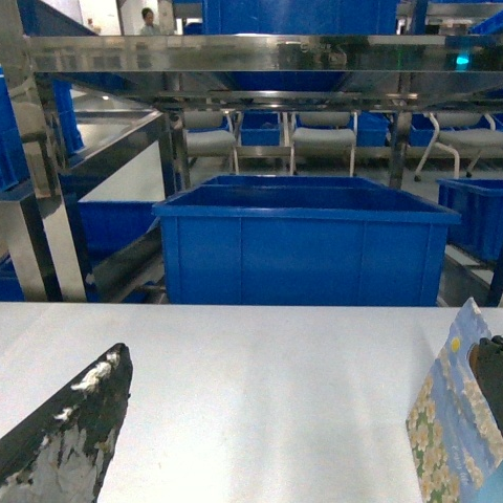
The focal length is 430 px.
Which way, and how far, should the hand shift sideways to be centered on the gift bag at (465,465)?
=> 13.1 cm right.
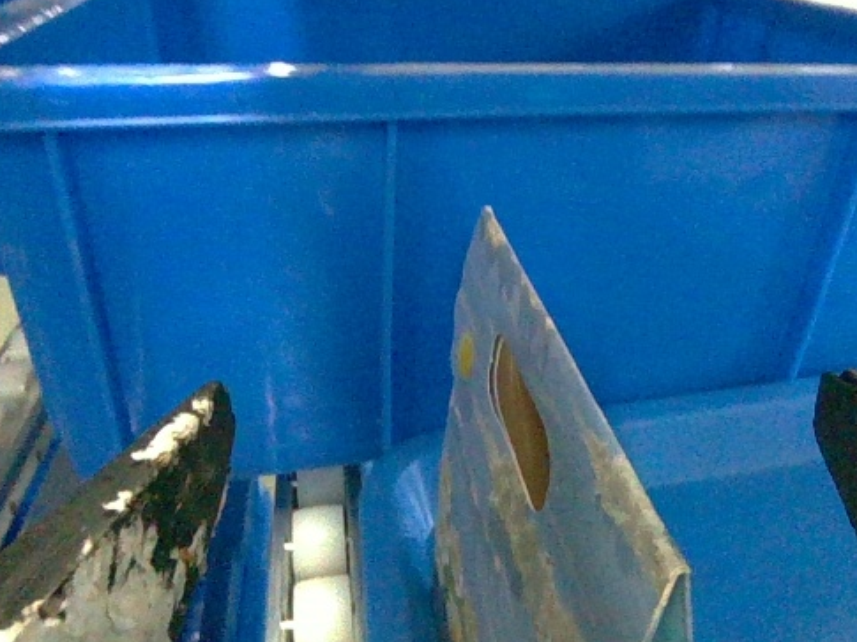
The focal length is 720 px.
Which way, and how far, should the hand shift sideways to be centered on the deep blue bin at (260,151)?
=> 7.3 cm left.
